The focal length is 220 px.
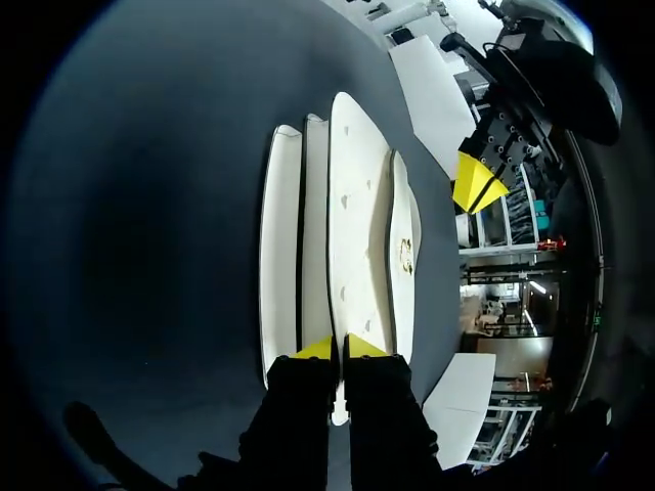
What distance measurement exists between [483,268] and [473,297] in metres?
1.333

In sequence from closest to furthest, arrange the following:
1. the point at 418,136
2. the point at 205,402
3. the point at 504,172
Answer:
the point at 205,402 < the point at 504,172 < the point at 418,136

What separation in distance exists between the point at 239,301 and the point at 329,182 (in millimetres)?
88

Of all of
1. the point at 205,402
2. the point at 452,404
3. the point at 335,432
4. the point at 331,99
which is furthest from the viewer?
the point at 452,404

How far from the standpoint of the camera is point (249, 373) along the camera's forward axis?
120mm

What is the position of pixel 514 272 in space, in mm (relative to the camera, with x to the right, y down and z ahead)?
(1847, 197, 1708)

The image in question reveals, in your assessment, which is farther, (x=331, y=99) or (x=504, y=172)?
(x=331, y=99)

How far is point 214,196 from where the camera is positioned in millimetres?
114

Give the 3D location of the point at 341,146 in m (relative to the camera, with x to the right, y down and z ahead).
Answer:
(0.002, -0.062, 0.115)

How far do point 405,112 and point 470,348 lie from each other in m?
3.975

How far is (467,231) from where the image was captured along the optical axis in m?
2.118

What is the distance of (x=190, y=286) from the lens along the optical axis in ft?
0.330

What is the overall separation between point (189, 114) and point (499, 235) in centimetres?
275.3

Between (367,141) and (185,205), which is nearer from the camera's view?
(185,205)

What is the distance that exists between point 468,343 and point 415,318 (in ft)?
12.554

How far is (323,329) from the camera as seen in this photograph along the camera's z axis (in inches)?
4.30

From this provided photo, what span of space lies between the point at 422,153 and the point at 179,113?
46.4 centimetres

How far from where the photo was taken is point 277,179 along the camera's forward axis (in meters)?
0.144

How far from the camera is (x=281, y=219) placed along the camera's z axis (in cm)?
14.4

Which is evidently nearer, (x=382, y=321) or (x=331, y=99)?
(x=382, y=321)

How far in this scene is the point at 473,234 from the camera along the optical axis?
7.226ft

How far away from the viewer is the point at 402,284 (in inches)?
6.20

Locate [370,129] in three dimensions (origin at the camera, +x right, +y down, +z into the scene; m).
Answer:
(0.026, -0.098, 0.149)
